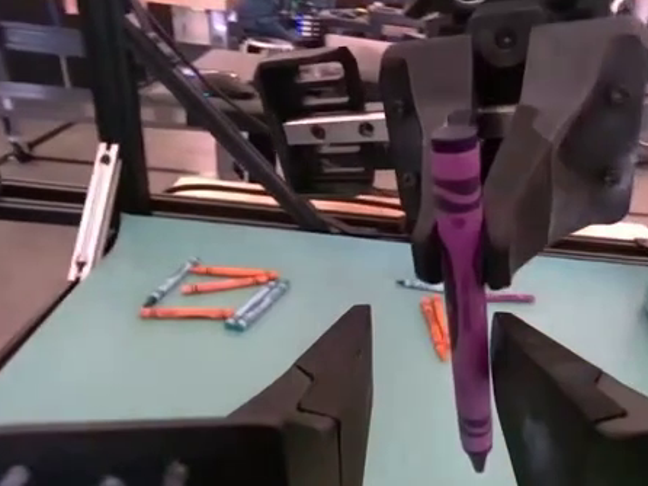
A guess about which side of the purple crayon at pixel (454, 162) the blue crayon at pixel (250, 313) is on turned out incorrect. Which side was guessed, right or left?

Right

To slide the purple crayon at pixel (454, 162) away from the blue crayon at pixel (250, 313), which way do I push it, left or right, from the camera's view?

Right

